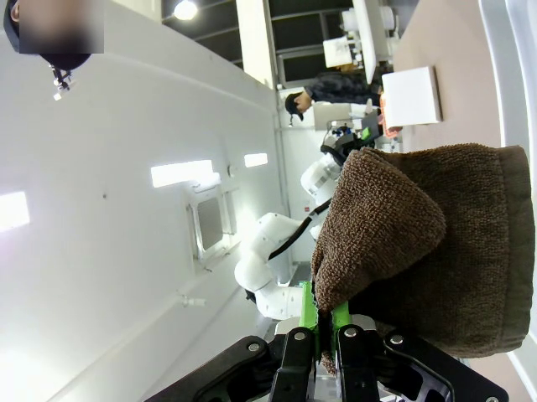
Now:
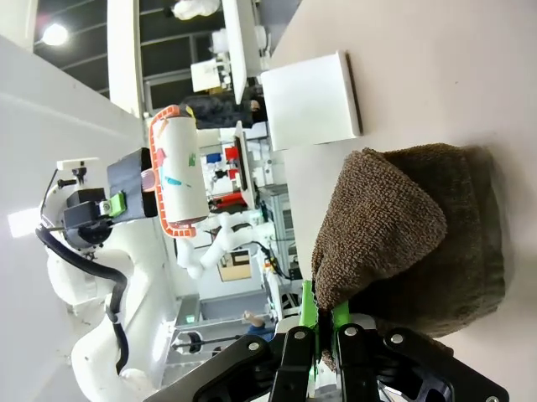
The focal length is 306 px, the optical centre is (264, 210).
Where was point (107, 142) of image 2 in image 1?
[242, 110]
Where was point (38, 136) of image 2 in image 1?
[179, 101]
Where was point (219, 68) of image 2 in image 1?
[350, 45]
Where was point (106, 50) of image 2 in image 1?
[237, 24]
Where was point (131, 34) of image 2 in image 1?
[261, 9]
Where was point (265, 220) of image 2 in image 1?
hidden
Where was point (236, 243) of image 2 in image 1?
hidden
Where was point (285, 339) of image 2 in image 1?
on the gripper
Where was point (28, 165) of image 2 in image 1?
[170, 126]
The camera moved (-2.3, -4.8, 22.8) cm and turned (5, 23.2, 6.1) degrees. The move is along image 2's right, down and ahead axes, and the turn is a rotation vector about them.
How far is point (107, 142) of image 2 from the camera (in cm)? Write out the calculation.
Same point in image 1: (242, 110)
Lens distortion: too large to triangulate
Depth by eye ≈ 403.9 cm
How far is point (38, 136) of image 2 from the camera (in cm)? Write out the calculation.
Same point in image 1: (179, 101)
Lens distortion: too large to triangulate
Depth by eye ≈ 222.4 cm
